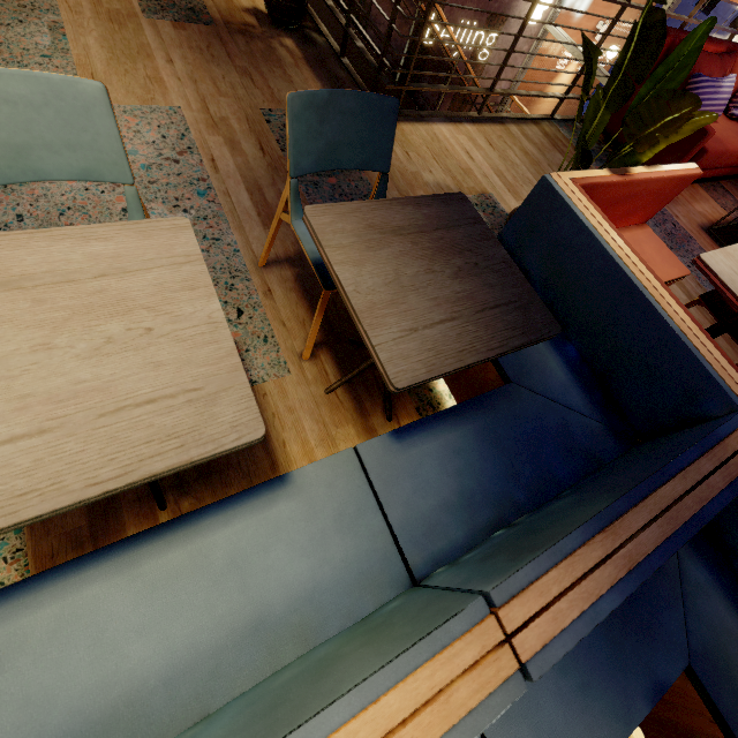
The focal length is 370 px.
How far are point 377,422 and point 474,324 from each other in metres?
0.77

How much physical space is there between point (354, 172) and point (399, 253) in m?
1.69

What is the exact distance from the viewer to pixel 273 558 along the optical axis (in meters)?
0.96

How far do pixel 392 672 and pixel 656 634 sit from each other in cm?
105

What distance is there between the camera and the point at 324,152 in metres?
1.42

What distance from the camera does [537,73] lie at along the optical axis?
8.25m

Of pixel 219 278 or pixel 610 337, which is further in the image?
pixel 219 278

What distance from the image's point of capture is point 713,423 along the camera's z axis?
3.87ft

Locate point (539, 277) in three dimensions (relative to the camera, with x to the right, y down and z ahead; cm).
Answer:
(78, -42, 170)

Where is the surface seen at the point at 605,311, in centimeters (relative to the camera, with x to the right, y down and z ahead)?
(95, -23, 147)

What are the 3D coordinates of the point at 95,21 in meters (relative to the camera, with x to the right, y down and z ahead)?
(-1.84, -2.34, 2.48)

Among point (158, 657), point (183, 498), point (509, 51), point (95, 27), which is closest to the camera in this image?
point (158, 657)

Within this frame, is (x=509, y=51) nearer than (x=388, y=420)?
No

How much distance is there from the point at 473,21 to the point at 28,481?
30.1 feet

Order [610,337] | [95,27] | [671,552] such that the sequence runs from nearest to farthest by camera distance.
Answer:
1. [671,552]
2. [610,337]
3. [95,27]

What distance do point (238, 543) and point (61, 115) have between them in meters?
1.26

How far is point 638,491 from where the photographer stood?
0.93 metres

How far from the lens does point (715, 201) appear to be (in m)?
3.98

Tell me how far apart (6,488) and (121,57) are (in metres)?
3.01

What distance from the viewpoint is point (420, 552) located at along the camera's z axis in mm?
1063

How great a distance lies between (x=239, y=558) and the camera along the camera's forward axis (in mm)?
936

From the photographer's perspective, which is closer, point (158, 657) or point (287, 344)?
point (158, 657)

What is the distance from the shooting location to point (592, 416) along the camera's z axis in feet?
4.88
